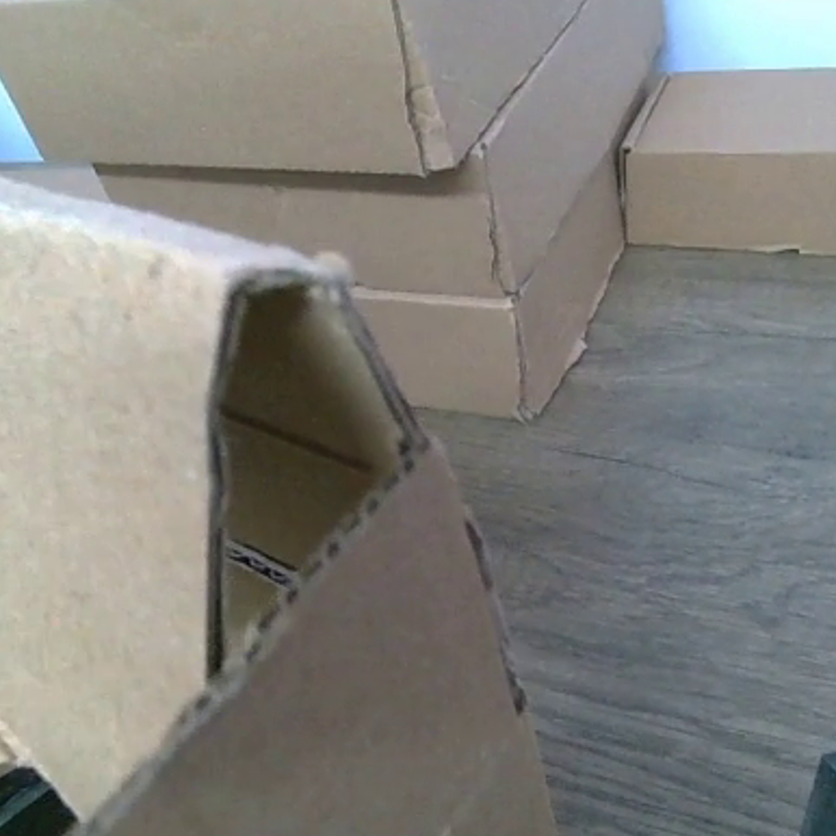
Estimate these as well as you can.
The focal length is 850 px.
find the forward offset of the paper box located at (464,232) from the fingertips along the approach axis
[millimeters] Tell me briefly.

About 255 mm along the axis.

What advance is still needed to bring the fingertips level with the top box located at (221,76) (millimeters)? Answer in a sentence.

It's 248 mm.

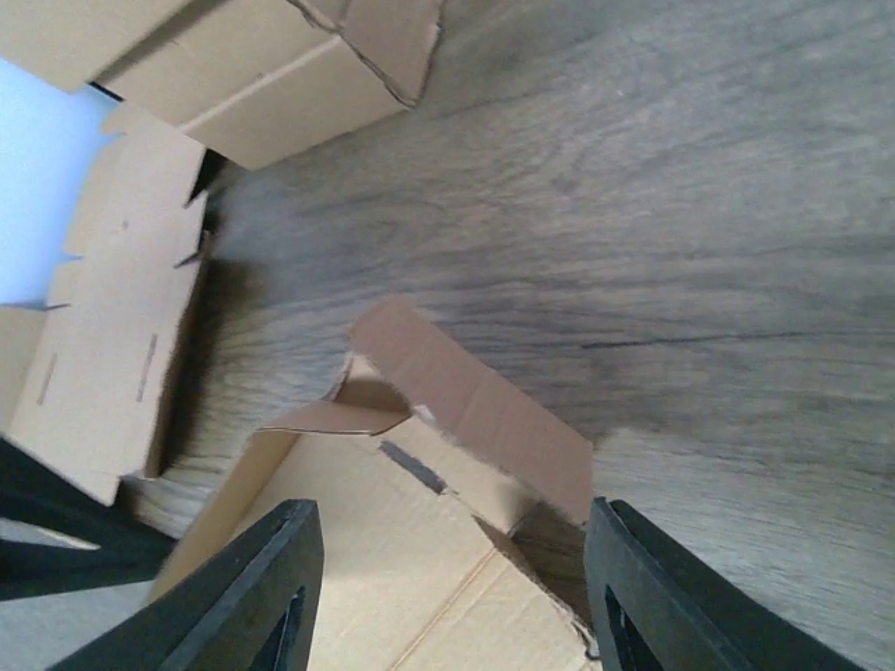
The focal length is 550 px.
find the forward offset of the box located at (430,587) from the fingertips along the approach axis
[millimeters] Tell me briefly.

About 80 mm along the axis.

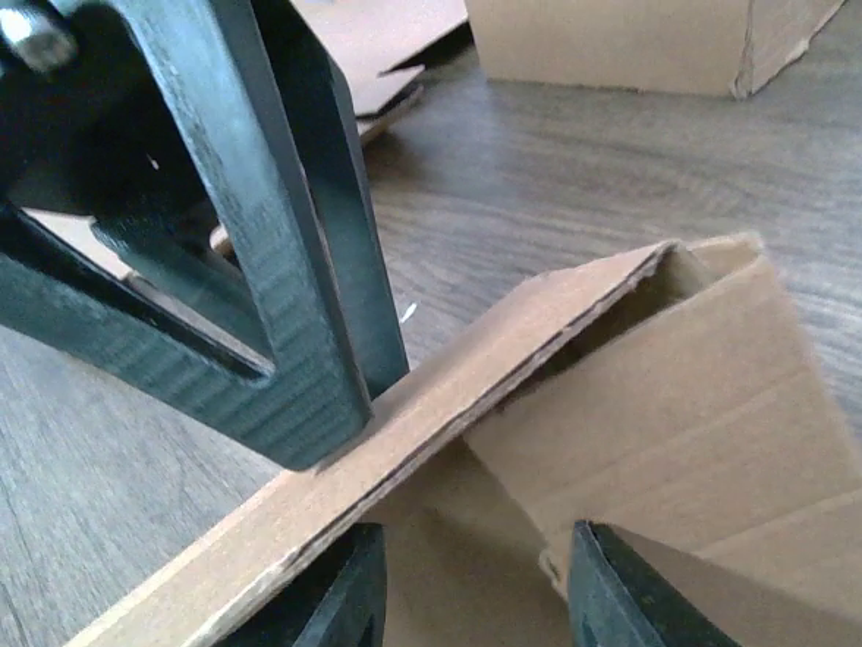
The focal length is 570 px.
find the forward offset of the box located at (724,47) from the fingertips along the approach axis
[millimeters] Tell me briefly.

About 248 mm along the axis.

